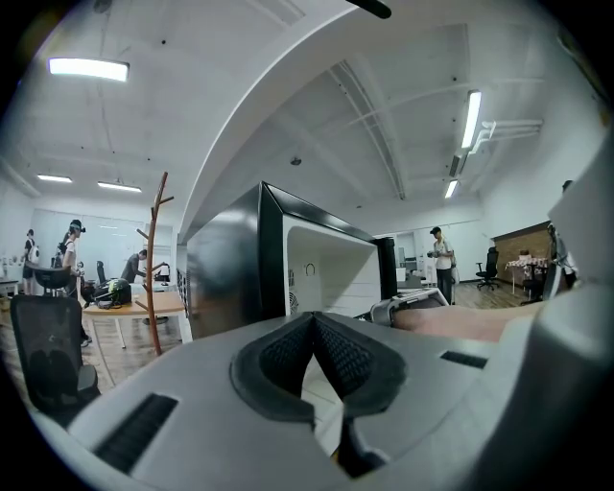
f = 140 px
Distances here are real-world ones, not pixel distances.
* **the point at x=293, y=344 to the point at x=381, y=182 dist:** 4.4 meters
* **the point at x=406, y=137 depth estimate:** 2.1 meters
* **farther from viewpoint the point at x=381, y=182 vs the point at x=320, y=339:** the point at x=381, y=182
